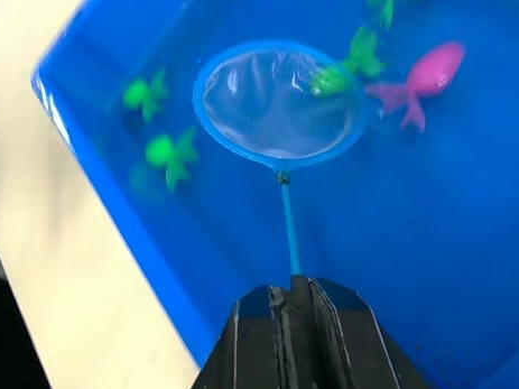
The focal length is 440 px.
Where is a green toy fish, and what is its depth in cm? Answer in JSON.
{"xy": [333, 80], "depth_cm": 18.5}
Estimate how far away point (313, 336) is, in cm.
7.3
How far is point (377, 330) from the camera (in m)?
0.069
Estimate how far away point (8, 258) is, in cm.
35.8
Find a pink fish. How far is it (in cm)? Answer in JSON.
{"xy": [433, 72], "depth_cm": 17.8}
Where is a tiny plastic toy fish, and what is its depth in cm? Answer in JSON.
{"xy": [144, 96], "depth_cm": 26.6}
